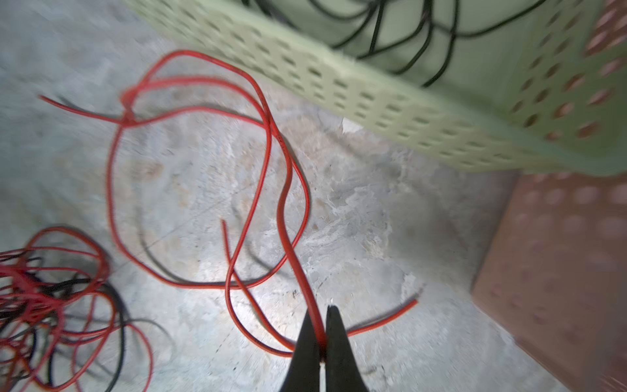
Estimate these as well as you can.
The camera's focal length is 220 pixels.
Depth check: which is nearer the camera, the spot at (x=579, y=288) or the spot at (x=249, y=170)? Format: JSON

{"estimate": "spot at (x=579, y=288)"}

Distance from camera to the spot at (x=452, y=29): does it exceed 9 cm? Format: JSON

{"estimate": true}

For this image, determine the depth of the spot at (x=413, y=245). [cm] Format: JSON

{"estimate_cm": 17.1}

